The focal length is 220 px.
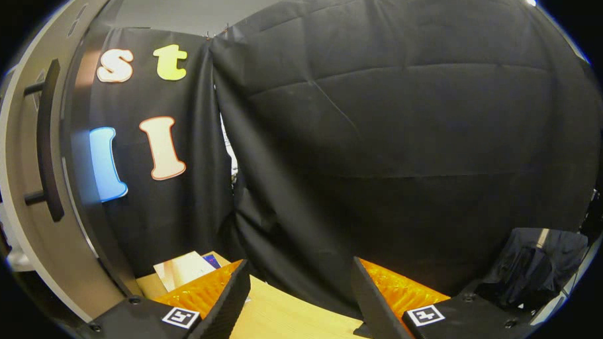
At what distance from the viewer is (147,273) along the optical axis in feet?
1.991

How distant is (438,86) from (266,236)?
0.958 meters

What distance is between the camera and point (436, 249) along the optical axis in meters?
0.505

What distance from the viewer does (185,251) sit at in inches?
31.90

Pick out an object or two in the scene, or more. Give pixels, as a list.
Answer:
- dark bar handle (47, 142)
- open cabinet door (30, 194)

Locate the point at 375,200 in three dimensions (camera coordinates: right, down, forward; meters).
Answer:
(0.227, 0.106, 0.609)

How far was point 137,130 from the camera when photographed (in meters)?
0.660

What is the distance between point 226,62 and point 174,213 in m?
0.894

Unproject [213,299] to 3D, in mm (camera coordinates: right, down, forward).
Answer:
(-47, 78, 84)

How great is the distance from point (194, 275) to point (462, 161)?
2.685 ft

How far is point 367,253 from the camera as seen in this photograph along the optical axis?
25.44 inches

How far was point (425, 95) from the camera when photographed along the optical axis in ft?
1.557

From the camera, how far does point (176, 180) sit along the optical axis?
0.819 metres

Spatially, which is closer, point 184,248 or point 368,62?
point 368,62

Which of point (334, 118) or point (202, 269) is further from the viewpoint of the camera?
point (334, 118)

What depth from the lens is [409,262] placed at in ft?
1.834

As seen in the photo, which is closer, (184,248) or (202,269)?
(202,269)

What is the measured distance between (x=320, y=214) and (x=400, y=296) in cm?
67.3
